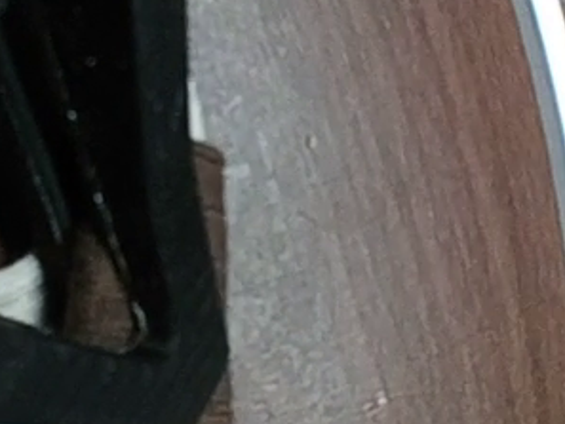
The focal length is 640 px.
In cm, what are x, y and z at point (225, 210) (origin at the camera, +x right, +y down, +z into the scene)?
(-1.0, 0.0, 10.7)

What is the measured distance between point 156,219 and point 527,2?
0.356 ft

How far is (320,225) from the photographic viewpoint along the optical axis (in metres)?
0.114

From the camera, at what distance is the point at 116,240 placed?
2.98 inches

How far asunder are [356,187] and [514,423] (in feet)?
0.222

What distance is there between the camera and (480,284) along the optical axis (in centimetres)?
12.9

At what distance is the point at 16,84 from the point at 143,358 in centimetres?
3.7

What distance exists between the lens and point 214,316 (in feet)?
0.271

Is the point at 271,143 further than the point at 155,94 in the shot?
Yes

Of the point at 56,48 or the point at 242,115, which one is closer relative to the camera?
the point at 56,48

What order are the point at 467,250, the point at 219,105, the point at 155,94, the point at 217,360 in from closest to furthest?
the point at 155,94
the point at 217,360
the point at 219,105
the point at 467,250

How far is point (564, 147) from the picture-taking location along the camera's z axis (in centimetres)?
13.9

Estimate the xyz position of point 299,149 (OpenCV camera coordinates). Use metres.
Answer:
(0.003, -0.011, 0.112)

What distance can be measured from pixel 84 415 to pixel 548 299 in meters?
0.111

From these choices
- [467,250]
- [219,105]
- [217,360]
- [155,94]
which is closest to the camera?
[155,94]

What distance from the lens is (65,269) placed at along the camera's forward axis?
84 millimetres

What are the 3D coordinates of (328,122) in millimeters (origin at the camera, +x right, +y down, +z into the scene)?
(8, -16, 115)

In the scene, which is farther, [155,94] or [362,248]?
[362,248]

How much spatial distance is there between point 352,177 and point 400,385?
1.63 inches

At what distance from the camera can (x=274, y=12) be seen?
111mm

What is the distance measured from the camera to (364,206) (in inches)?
4.63

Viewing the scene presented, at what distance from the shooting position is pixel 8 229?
93 millimetres

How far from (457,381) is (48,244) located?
8.7 cm
